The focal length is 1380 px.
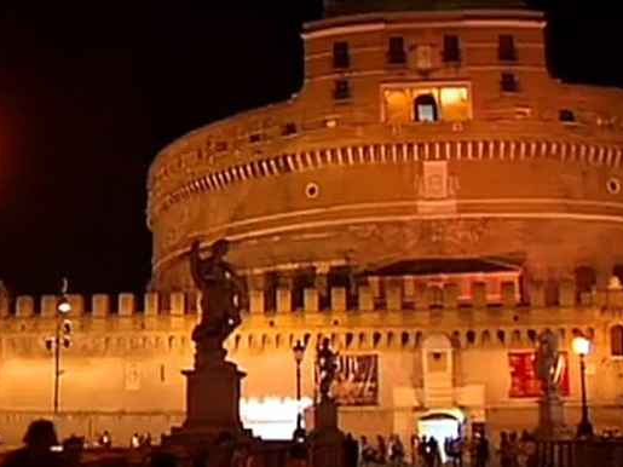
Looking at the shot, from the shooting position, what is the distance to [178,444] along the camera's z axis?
13931 millimetres

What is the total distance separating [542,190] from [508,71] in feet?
14.2

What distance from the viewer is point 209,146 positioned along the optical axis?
50.8 metres

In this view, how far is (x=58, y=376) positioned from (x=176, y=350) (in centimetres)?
386

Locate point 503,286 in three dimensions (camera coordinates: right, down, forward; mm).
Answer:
(6149, 1683, 44361)

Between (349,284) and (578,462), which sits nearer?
(578,462)

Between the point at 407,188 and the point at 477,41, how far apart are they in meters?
5.93

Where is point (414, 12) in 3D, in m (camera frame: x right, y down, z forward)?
(3.63, -7.80, 48.95)

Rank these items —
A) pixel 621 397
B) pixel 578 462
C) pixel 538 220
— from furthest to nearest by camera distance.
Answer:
pixel 538 220 → pixel 621 397 → pixel 578 462

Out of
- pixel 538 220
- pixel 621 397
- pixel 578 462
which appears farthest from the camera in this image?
pixel 538 220

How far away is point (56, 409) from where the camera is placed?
43.5 metres

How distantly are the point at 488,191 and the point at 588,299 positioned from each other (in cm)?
775

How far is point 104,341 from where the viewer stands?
43502mm

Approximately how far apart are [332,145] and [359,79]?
8.50 feet

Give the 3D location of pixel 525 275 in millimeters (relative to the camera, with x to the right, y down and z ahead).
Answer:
(7068, 1378, 45823)

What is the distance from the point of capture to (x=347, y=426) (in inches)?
1618

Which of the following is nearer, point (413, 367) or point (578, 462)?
point (578, 462)

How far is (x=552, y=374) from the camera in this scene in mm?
30977

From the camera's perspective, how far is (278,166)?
48705 mm

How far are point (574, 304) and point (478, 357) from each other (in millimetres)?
3200

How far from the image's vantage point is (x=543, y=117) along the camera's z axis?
156 ft

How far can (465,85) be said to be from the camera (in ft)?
158
